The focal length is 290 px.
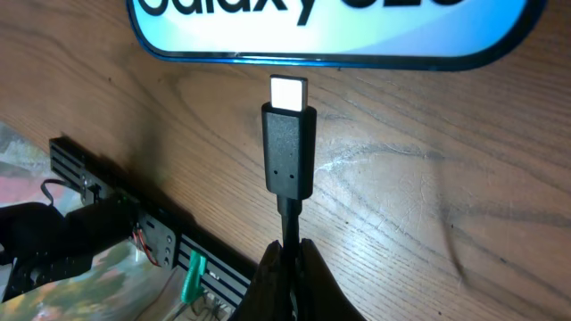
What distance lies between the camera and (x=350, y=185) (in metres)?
0.254

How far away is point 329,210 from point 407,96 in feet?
0.396

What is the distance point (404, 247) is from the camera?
0.243m

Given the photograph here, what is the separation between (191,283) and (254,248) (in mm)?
105

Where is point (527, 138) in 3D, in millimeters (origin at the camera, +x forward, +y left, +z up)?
(184, -158, 13)

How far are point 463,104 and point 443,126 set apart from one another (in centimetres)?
1.9

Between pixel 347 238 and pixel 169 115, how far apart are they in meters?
0.240

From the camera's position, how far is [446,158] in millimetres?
210

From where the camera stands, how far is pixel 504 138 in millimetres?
190

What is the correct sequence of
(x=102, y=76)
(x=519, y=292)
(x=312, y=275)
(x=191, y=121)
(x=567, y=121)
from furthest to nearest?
(x=102, y=76) → (x=191, y=121) → (x=519, y=292) → (x=567, y=121) → (x=312, y=275)

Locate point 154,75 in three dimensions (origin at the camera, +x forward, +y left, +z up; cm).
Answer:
(33.5, 14.9, 9.7)

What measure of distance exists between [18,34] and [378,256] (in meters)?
0.621

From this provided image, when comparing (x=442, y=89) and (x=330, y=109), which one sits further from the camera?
(x=330, y=109)

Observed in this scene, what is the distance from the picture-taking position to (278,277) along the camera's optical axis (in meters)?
0.072

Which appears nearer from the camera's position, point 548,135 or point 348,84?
point 548,135

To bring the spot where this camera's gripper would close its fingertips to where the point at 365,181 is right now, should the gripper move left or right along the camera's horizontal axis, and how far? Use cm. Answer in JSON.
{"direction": "right", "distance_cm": 7.1}

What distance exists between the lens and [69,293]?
1108mm

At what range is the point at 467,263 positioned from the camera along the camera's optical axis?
22.0 cm

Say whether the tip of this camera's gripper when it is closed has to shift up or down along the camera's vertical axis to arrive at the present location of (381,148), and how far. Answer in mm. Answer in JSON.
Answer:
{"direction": "up", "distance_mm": 43}

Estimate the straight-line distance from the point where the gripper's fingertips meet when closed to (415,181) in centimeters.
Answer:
16.8

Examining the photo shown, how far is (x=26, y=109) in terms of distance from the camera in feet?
1.687

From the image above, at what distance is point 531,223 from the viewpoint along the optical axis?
0.194 m

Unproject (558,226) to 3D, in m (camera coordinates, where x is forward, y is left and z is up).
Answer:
(0.187, -0.180, -0.044)

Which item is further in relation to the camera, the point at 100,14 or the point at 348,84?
the point at 100,14

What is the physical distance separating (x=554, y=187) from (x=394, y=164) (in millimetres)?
98

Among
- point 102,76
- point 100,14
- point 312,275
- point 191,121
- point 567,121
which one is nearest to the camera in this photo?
point 312,275

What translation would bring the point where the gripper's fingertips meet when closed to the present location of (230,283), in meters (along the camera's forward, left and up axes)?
(0.252, 0.062, -0.114)
